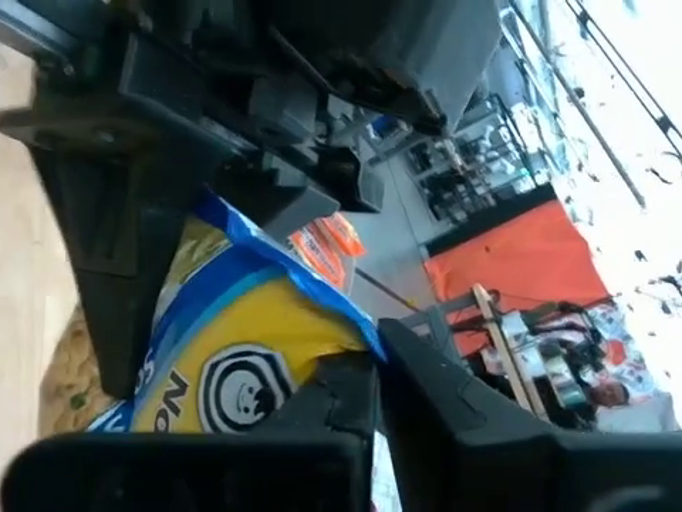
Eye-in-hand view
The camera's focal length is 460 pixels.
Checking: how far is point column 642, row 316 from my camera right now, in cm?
354 cm

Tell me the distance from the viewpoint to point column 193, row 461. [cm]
3 cm

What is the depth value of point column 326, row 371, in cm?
8 cm

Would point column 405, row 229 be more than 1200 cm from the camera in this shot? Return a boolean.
false

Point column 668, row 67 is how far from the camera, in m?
3.99 m

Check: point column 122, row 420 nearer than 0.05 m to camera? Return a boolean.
false

